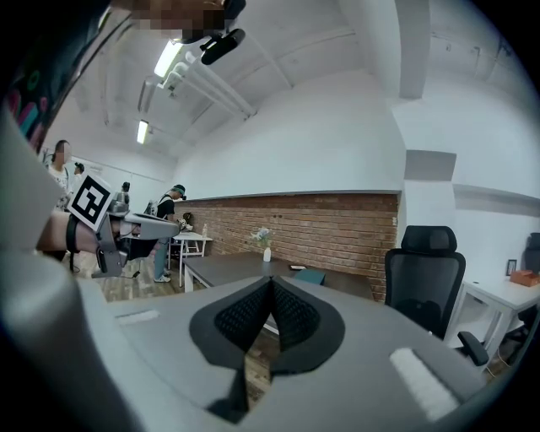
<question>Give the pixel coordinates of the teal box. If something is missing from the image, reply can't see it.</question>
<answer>(x=310, y=275)</answer>
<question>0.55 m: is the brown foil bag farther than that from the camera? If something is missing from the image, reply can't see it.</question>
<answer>can't see it</answer>
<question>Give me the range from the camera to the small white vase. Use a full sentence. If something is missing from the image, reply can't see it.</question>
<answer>The image puts the small white vase at a depth of 1.1 m.</answer>
